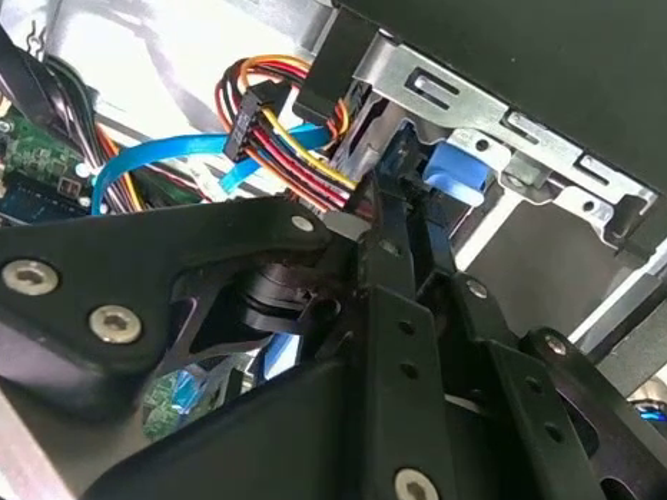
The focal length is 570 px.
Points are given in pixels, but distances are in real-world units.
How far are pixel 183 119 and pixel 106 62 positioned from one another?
1.84 inches

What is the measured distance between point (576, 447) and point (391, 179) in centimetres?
8.6

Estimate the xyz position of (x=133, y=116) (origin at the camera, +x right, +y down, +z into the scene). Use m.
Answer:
(-0.108, -0.072, 0.311)

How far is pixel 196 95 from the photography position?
0.992 ft

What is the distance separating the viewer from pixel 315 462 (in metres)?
0.07

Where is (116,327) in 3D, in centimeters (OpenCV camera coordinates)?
(-2.7, 1.0, 7.2)

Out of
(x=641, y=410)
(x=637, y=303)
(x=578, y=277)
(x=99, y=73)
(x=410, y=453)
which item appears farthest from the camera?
(x=641, y=410)

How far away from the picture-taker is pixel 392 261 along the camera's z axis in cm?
11.5

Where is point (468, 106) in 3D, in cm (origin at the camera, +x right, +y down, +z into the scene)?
(3.1, -3.2, 12.7)

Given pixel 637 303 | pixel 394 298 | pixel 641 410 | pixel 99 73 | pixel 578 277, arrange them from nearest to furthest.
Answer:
pixel 394 298 < pixel 637 303 < pixel 578 277 < pixel 99 73 < pixel 641 410

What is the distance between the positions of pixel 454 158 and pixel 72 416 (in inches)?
4.34

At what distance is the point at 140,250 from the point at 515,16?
0.08 metres

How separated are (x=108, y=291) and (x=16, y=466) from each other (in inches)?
0.89

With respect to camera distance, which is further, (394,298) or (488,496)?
(394,298)

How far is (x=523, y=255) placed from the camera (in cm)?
24.6

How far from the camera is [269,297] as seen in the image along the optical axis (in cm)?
10.9

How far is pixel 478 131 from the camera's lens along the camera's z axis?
0.14m

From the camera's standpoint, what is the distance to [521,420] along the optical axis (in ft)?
0.27

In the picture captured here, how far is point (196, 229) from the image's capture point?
3.75 inches

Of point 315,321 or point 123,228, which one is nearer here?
point 123,228

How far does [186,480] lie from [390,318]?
0.04 meters

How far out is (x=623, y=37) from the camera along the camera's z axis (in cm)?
11.3

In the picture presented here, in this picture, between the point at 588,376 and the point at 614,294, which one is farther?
the point at 614,294
